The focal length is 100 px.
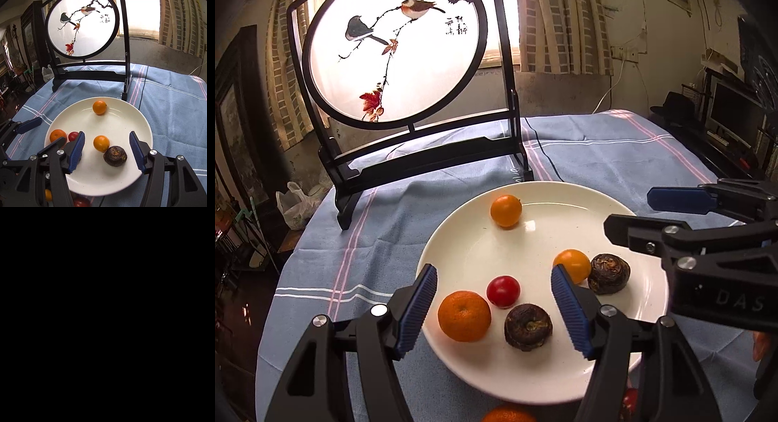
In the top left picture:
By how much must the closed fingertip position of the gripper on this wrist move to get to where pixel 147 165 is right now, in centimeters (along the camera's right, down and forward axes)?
(2.9, 0.6, -6.6)

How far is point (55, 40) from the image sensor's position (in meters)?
0.31

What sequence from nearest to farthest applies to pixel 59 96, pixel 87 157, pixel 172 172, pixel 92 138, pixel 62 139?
1. pixel 172 172
2. pixel 62 139
3. pixel 87 157
4. pixel 92 138
5. pixel 59 96

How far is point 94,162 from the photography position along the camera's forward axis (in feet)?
0.60

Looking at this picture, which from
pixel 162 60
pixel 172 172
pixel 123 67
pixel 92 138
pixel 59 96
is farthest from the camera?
pixel 162 60

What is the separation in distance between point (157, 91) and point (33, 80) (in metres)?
1.89

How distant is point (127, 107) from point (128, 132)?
66 mm

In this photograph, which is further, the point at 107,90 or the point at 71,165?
the point at 107,90

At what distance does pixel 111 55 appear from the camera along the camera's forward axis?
0.99 m

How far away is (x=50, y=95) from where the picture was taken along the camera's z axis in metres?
0.42

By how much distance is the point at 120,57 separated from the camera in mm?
959

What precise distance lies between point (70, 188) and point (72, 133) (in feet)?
0.41

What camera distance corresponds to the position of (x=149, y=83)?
371 millimetres

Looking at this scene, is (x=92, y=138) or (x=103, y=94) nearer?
(x=92, y=138)

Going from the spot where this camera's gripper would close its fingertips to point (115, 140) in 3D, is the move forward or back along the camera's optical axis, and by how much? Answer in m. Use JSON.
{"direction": "forward", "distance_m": 0.089}

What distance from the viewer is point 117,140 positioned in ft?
0.70

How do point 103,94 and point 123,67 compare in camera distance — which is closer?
point 103,94

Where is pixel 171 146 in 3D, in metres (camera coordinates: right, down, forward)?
(0.164, 0.103, 0.179)

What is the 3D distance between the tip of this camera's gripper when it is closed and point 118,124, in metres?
0.12

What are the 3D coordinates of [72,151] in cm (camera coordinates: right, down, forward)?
(-2.9, 4.3, 7.9)

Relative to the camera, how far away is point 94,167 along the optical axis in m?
0.17

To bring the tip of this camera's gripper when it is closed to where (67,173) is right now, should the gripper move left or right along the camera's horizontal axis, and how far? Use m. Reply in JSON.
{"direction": "left", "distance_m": 0.036}

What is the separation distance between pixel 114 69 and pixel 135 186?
1.616 ft

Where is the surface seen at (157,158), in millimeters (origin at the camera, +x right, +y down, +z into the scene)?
(45, 45, 63)

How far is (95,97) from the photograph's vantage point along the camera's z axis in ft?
0.96

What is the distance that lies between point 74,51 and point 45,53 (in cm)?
126.8

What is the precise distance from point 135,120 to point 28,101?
1.647ft
